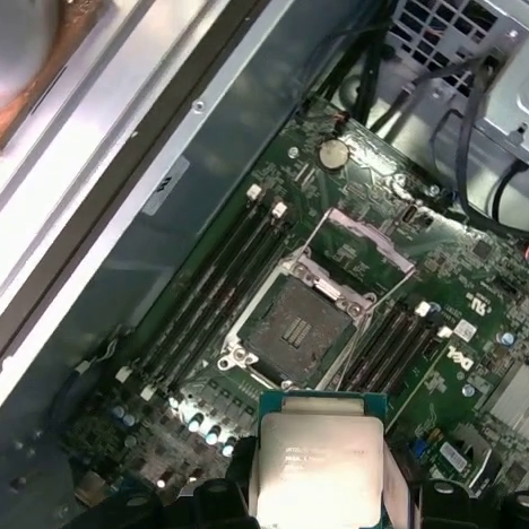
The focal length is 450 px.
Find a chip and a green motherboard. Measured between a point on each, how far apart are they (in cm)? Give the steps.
Chip: at (301, 326), depth ≈ 30.8 cm
Green motherboard: at (336, 276), depth ≈ 31.1 cm
Difference across the image ≈ 4.2 cm
Depth difference = 31.1 - 30.8 = 0.3 cm
Straight-line distance = √(difference across the image² + depth difference²) = √(4.2² + 0.3²) = 4.2 cm
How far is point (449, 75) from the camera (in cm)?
30.5
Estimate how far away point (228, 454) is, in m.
0.30
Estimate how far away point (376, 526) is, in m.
0.15
